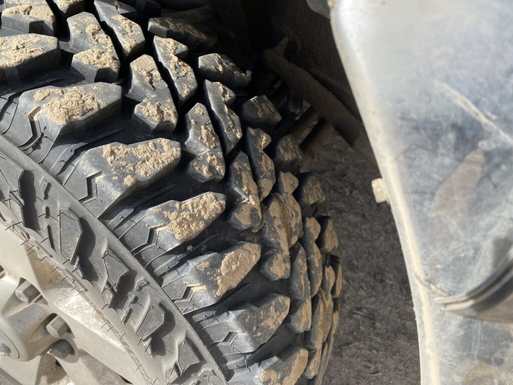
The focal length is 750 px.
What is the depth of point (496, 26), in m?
0.45
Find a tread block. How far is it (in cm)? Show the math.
Location: (120, 171)
Opposite edges: (69, 191), (179, 147)
Span in pixels = √((179 − 69)² + (191 − 147)²) = 118 px
Real span ≈ 8.9 cm
Depth = focal length × real span ÷ span in pixels = 750 × 8.9 ÷ 118 = 56.6 cm
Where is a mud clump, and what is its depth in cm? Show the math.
Location: (142, 157)
Opposite edges: (106, 160), (180, 153)
Span in pixels = √((180 − 106)² + (160 − 153)²) = 74 px
Real span ≈ 5.6 cm
Depth = focal length × real span ÷ span in pixels = 750 × 5.6 ÷ 74 = 56.8 cm
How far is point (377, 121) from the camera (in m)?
0.46
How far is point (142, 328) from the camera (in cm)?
61.6
